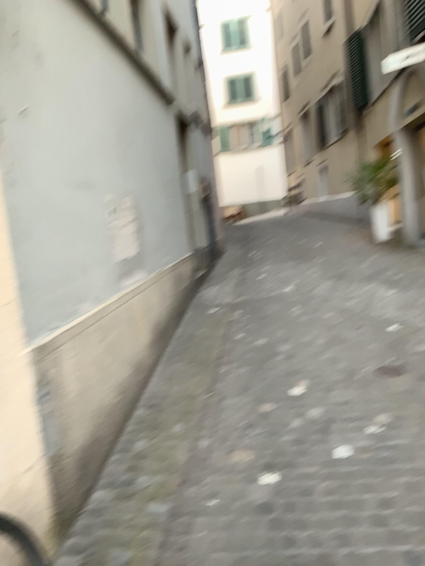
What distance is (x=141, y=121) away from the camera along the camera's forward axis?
3.95m

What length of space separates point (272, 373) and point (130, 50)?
2809mm

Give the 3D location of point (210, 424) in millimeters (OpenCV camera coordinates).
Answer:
(-18, 847, 2799)

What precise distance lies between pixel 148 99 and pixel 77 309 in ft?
8.73

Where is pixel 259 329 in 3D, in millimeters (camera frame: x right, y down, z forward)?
(425, 448, 4410)

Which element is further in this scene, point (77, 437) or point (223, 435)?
point (223, 435)

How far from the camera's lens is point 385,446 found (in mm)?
2383

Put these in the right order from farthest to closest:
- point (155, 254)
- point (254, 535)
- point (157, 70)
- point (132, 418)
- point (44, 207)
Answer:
1. point (157, 70)
2. point (155, 254)
3. point (132, 418)
4. point (44, 207)
5. point (254, 535)

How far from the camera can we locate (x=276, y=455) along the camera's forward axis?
2.42 m

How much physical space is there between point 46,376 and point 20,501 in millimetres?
470

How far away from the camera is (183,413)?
296 cm

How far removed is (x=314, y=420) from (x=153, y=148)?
280cm

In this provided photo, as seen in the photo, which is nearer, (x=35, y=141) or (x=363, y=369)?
(x=35, y=141)

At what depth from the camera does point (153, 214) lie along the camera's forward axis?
4.09m

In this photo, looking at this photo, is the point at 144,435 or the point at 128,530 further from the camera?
the point at 144,435

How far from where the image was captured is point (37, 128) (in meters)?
2.06

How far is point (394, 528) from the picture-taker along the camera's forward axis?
186 centimetres

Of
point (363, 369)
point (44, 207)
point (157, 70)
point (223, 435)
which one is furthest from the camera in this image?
point (157, 70)

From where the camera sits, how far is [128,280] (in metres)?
3.23

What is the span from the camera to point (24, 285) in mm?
1809

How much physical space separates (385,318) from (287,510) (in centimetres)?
267

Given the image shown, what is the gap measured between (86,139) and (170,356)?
194 centimetres

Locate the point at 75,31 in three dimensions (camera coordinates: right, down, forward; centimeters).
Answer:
(-77, -140, 265)
